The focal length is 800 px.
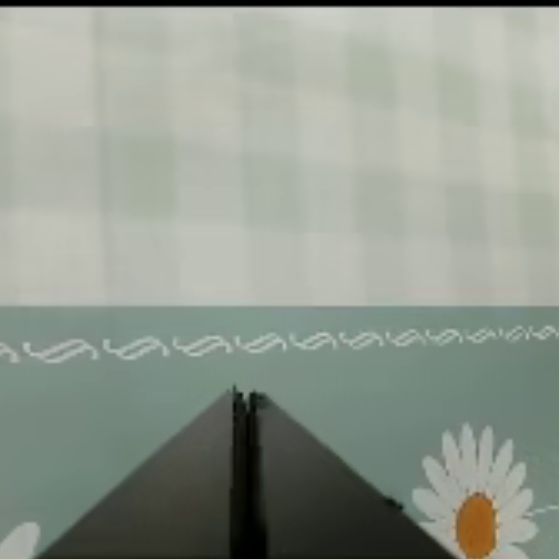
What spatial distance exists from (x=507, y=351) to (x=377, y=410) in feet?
0.401

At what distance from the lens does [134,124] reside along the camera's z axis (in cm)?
36.0

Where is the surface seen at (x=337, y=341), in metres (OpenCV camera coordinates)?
(0.030, 0.032, 0.418)

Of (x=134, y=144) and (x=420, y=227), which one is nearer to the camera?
(x=134, y=144)

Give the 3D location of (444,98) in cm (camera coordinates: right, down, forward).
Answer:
(10.2, -11.3, 50.2)

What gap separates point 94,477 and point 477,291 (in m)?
0.272

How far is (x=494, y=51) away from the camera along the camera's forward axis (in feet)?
1.774

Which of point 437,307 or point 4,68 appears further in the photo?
point 437,307

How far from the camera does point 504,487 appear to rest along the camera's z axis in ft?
1.586

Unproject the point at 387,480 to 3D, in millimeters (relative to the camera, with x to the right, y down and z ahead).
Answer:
(58, 107, 425)

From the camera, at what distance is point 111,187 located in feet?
1.144

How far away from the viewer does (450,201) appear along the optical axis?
0.492m

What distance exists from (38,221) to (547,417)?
1.163 ft

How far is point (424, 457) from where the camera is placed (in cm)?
44.4

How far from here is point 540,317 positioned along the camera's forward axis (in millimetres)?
532

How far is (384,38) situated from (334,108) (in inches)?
2.62

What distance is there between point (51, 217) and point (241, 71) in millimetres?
132

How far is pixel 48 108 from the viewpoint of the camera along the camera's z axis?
0.335 m

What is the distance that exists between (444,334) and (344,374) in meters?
0.084

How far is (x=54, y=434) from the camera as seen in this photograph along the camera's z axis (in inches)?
12.43
